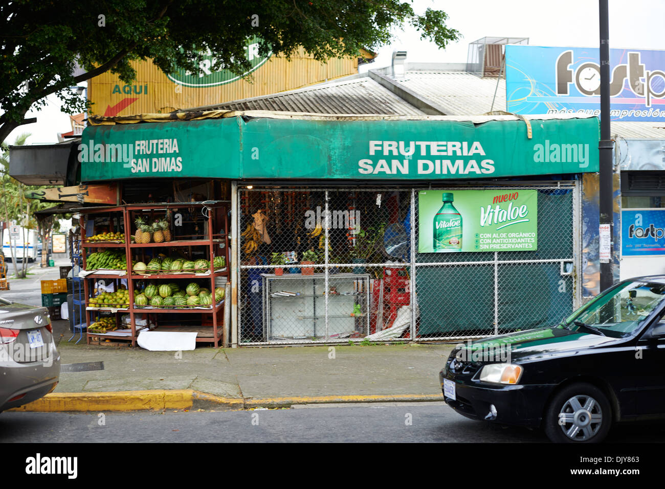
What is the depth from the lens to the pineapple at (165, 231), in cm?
1025.0
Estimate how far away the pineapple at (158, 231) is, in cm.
1014.1
